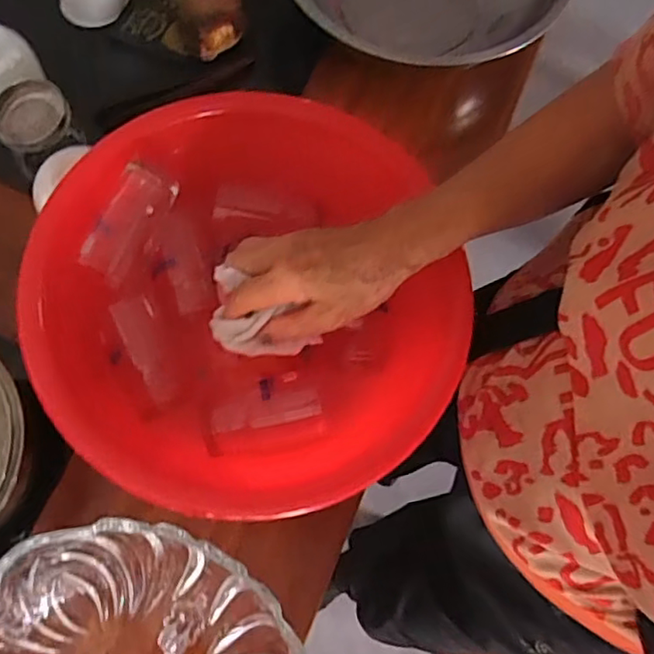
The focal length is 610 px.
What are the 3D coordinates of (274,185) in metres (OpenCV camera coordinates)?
(-0.044, -0.111, 0.479)

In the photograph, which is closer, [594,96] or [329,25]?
[594,96]

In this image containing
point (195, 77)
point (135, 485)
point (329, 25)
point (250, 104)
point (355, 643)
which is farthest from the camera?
point (355, 643)

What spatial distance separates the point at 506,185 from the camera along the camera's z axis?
0.386 meters

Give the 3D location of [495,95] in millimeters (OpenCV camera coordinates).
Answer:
(160, -225, 620)

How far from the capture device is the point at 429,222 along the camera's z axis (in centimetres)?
37.9

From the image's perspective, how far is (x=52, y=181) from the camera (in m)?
0.482

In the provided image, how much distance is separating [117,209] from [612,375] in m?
0.340

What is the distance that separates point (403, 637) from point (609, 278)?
1.650 feet

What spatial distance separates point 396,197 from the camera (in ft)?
1.580

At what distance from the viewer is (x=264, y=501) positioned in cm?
37.6

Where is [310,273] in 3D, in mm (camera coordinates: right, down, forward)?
(-12, -33, 373)

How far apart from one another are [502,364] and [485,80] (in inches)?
13.19

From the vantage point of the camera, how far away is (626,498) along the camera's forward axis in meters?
0.317

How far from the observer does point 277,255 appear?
0.390 metres

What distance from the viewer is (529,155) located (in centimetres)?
39.0

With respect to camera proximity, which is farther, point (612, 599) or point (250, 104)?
point (250, 104)

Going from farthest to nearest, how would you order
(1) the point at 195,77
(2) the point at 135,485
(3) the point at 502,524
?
(1) the point at 195,77, (3) the point at 502,524, (2) the point at 135,485

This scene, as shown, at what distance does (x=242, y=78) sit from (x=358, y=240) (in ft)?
0.971

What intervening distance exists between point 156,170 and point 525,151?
0.256m

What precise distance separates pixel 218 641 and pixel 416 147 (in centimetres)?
44.8

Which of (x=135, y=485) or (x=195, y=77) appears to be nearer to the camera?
(x=135, y=485)

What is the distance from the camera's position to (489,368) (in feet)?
1.417
